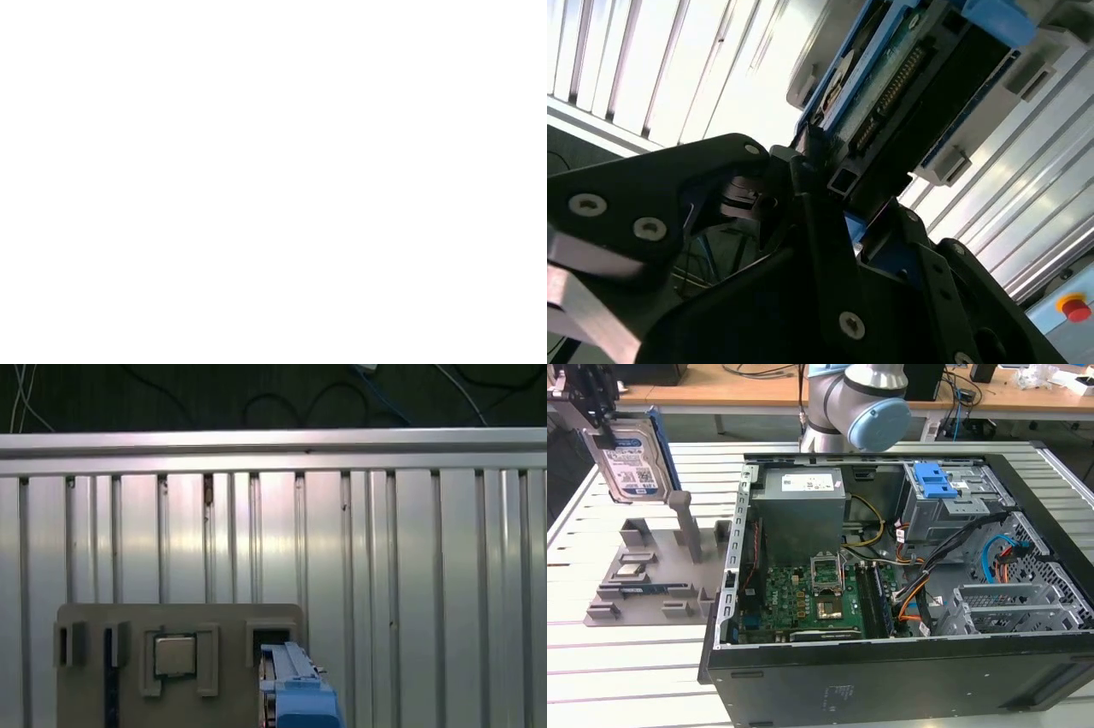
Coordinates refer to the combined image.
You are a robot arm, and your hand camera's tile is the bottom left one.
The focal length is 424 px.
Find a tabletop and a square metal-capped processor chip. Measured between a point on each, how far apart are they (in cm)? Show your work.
Tabletop: pixel (463, 597), depth ≈ 37.0 cm
Square metal-capped processor chip: pixel (173, 653), depth ≈ 34.8 cm
Difference across the image ≈ 25.4 cm
Depth difference = 37.0 - 34.8 = 2.2 cm
Straight-line distance = √(difference across the image² + depth difference²) = √(25.4² + 2.2²) = 25.5 cm
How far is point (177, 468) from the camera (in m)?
0.367
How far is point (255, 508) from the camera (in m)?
0.370
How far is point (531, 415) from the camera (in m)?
1.225
